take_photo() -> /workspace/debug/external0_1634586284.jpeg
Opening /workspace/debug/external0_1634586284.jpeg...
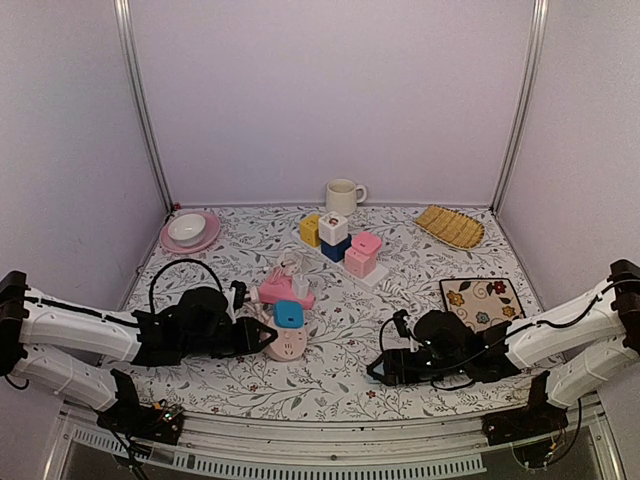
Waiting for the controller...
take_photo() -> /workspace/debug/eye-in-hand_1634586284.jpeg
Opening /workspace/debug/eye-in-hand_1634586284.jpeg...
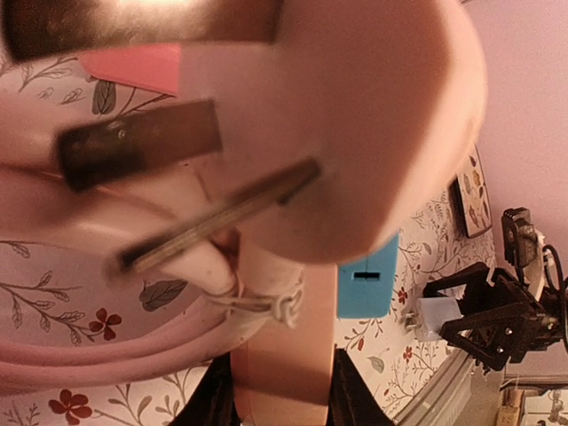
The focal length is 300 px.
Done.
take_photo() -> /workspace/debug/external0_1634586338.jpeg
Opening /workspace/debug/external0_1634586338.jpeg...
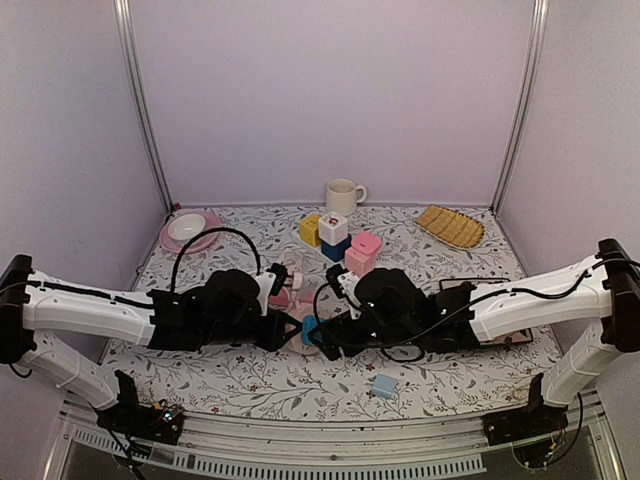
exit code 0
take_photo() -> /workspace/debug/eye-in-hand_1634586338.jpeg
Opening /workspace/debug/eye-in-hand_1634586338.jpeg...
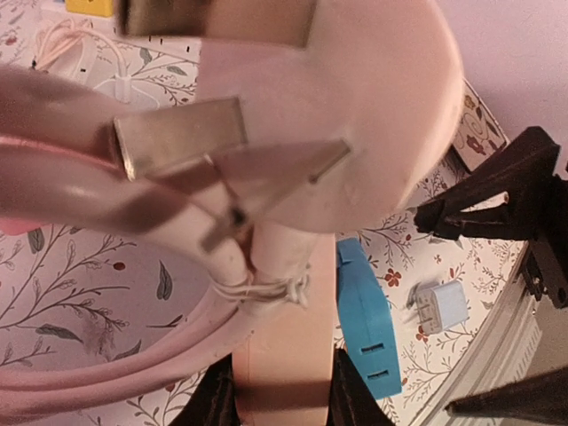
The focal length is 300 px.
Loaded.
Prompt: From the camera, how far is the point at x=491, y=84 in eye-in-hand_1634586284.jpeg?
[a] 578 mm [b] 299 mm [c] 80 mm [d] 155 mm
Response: a

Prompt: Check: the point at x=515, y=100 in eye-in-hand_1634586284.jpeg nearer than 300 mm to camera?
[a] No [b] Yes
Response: a

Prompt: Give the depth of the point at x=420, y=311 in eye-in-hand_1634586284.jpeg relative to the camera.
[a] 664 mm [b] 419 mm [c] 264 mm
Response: c

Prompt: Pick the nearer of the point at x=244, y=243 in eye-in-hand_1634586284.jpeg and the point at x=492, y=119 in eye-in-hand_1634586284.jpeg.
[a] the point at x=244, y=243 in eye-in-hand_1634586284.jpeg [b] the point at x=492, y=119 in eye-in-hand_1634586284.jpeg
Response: a

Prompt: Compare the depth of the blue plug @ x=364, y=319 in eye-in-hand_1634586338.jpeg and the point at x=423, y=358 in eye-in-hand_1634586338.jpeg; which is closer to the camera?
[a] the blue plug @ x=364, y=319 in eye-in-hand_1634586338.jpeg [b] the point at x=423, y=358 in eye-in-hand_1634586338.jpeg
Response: a

